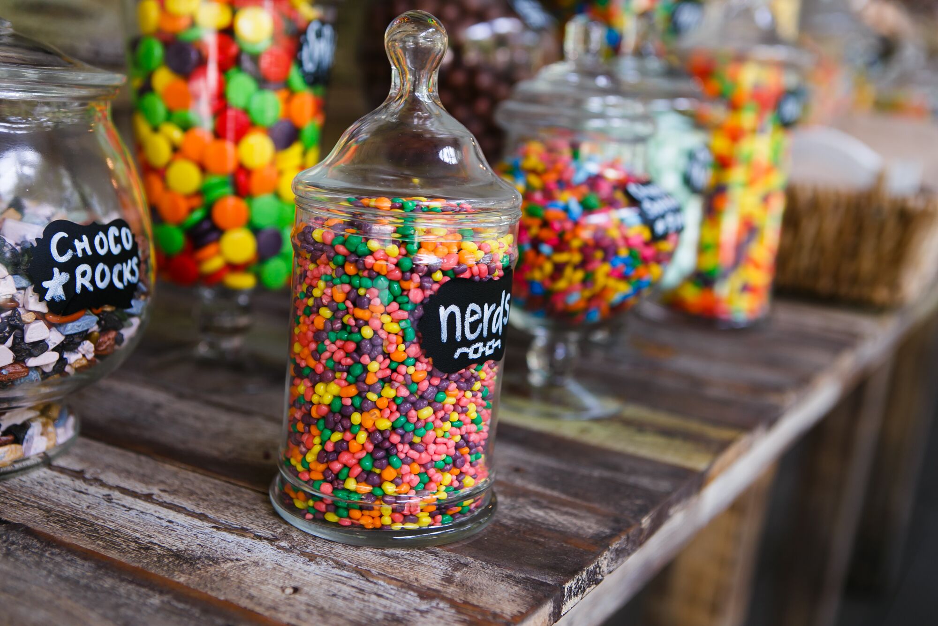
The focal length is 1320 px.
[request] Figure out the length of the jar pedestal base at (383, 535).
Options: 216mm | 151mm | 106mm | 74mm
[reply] 106mm
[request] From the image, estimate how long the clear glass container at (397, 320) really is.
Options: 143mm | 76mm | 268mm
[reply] 268mm
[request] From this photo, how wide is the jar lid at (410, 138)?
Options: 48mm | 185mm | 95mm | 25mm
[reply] 95mm
